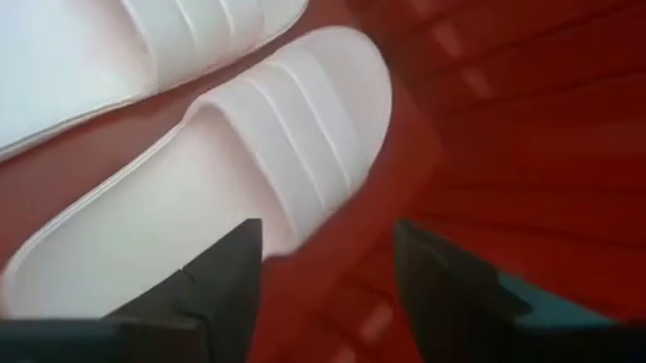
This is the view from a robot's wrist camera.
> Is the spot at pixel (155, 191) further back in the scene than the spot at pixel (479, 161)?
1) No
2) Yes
1
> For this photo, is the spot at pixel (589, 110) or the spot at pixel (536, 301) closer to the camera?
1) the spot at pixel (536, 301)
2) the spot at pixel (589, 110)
1
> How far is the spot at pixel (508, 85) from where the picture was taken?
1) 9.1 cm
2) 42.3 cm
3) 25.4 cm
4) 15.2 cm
3
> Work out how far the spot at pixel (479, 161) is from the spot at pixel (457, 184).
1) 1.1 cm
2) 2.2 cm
2
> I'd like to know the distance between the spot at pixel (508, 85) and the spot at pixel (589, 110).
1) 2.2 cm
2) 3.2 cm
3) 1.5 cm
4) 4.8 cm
4
